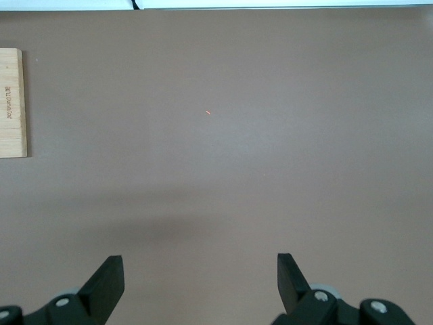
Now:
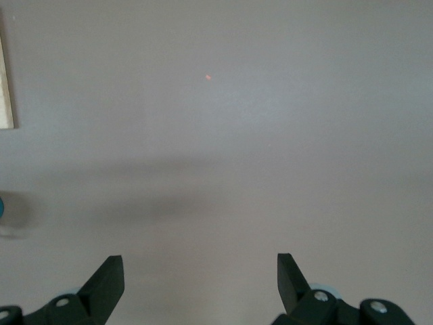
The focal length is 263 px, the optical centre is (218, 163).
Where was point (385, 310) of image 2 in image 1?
on the gripper
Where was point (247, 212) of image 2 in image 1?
[243, 238]
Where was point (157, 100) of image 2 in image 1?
[161, 132]
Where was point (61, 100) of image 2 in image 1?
[73, 131]
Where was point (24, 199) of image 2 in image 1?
[30, 224]
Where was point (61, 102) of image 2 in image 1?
[73, 133]
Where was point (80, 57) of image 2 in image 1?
[92, 93]
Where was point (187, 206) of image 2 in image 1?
[186, 232]
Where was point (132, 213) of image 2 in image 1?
[134, 238]
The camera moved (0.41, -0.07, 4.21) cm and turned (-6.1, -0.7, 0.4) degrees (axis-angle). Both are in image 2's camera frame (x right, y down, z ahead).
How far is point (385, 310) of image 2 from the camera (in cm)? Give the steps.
Same point in image 1: it moves with the camera, so can't triangulate
Estimated depth ~ 9.2 cm
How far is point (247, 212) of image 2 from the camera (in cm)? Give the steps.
Same point in image 1: (243, 238)
Lens distortion: small
Corrected for the turn = (243, 238) rotated by (6.1, 0.7, -0.4) degrees = (246, 208)
Disparity in y = 208 - 212 = -4 px, too small to triangulate
Estimated depth ~ 58.3 cm
